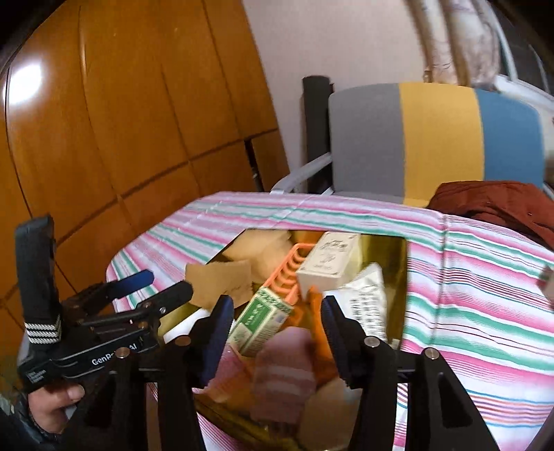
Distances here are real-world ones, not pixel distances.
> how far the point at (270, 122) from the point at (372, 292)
Approximately 1411 mm.
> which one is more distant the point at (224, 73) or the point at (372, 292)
The point at (224, 73).
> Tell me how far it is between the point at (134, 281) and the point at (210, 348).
Approximately 163 mm.
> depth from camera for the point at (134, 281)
Approximately 186 mm.
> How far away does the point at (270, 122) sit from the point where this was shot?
Approximately 1285 mm.
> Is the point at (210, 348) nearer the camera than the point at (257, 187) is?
Yes.
